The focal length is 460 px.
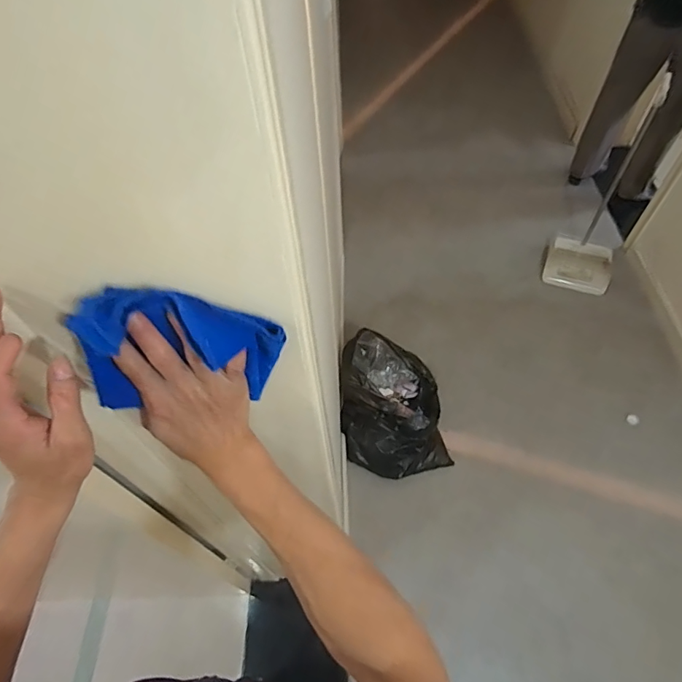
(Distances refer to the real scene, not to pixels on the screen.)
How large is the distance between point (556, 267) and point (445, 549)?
1.373m

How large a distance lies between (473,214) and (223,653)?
2.207 m

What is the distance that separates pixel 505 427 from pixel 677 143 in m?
1.477

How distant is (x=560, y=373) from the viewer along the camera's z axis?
2052 mm

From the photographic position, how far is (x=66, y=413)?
339 mm

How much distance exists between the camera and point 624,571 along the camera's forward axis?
71.17 inches

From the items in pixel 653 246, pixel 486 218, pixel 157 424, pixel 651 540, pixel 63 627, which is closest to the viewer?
pixel 157 424

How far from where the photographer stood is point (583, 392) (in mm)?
2002

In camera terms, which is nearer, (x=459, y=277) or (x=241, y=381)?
(x=241, y=381)

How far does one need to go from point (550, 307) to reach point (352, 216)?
1077 millimetres

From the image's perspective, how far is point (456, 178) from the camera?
262.3 centimetres

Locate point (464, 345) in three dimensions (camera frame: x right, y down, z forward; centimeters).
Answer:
(57.4, 2.2, 218.1)

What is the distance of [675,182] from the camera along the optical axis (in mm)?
1939

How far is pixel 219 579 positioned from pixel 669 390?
179.2cm

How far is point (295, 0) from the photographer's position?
675 mm

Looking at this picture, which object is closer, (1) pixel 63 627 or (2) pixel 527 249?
(1) pixel 63 627

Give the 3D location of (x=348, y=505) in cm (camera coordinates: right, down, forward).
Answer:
(2.4, 56.6, 157.4)

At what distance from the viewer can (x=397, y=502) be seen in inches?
63.11

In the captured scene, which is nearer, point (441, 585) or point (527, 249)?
point (441, 585)

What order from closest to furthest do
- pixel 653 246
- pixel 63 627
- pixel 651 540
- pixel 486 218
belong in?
pixel 63 627
pixel 651 540
pixel 653 246
pixel 486 218

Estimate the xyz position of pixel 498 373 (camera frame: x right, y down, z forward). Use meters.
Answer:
(0.723, 0.153, 2.148)

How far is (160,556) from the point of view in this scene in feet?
4.855

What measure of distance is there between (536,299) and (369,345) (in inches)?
34.30
